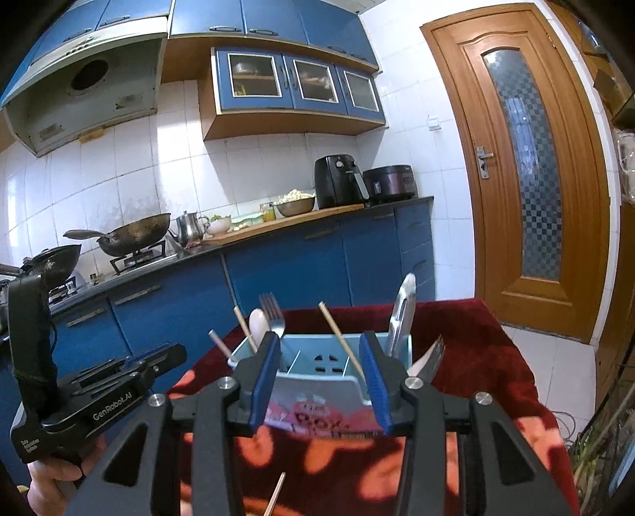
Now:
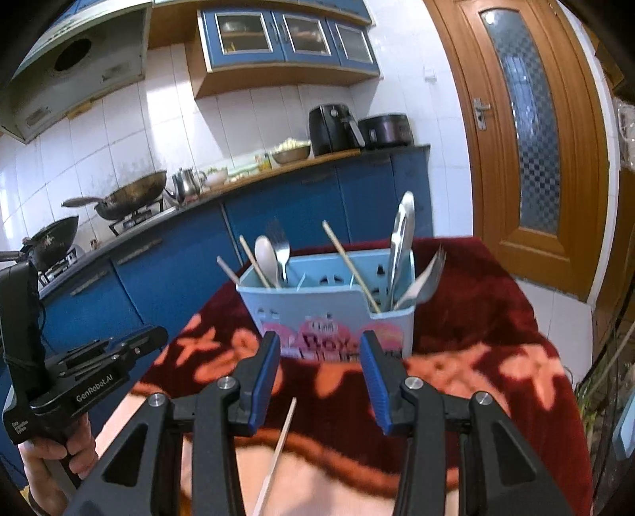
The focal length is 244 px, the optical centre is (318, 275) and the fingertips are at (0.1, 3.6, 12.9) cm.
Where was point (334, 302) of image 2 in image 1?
[326, 388]
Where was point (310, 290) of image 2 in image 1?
[302, 376]
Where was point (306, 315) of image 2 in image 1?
[298, 396]
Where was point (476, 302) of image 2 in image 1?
[476, 376]
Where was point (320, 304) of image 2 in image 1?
[312, 389]
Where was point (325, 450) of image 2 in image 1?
out of view
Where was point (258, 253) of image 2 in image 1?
[252, 326]
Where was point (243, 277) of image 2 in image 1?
[237, 351]
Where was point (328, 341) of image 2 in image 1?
[319, 420]
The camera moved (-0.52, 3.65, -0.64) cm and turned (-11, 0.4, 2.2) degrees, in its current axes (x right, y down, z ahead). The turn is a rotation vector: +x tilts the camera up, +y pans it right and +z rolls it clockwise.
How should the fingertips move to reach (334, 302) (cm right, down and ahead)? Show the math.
Same point in image 1: (326, 388)
Lens distortion: too large to triangulate
Estimated depth: about 22.6 cm
Right of the camera = (x - centre x) * depth / focal length = (334 - 318) * 22.6 / 244 = 1.5 cm
Down from the camera = (y - centre y) * depth / focal length = (302 - 275) * 22.6 / 244 = 2.5 cm
From the fingertips = (right, down, depth) - fingertips = (1.5, 2.5, 22.6) - (0.1, 3.6, 12.9) = (1.4, -1.1, 9.7) cm
Would closing now pinch that exact spot? no
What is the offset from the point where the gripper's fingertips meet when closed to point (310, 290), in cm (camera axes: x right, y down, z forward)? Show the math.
Same point in image 1: (302, 376)
Lens distortion: too large to triangulate
Estimated depth: about 22.6 cm
Right of the camera = (x - centre x) * depth / focal length = (310 - 318) * 22.6 / 244 = -0.7 cm
Down from the camera = (y - centre y) * depth / focal length = (290 - 275) * 22.6 / 244 = 1.4 cm
From the fingertips = (right, down, depth) - fingertips = (-0.7, 1.4, 22.6) - (0.1, 3.6, 12.9) = (-0.8, -2.2, 9.7) cm
Would closing now pinch that exact spot? no
